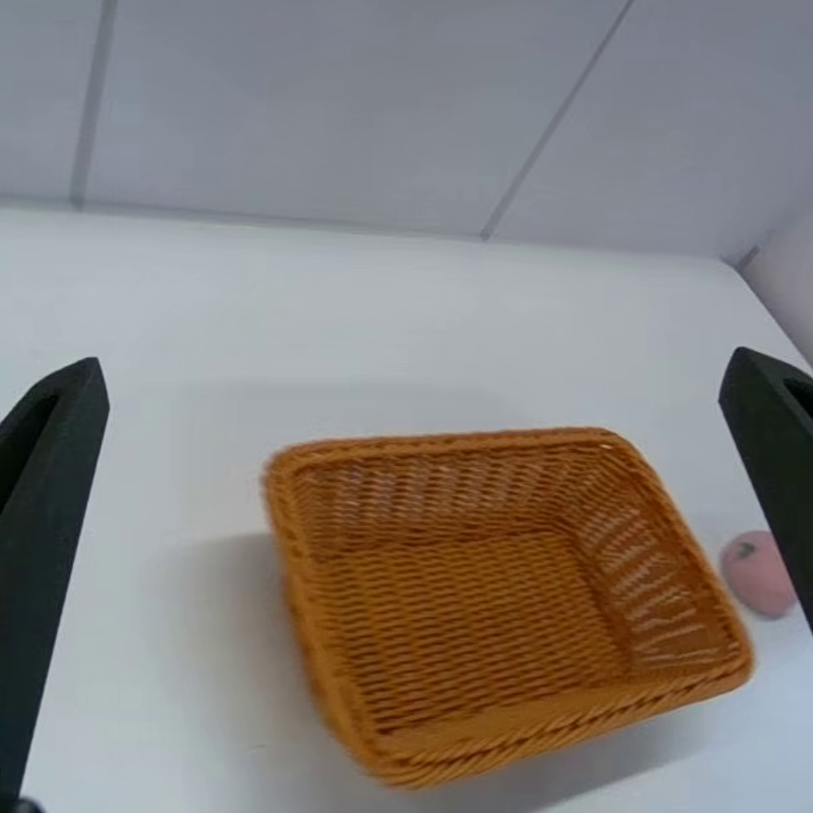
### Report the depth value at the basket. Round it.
approx. 57 cm

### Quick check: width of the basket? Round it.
approx. 19 cm

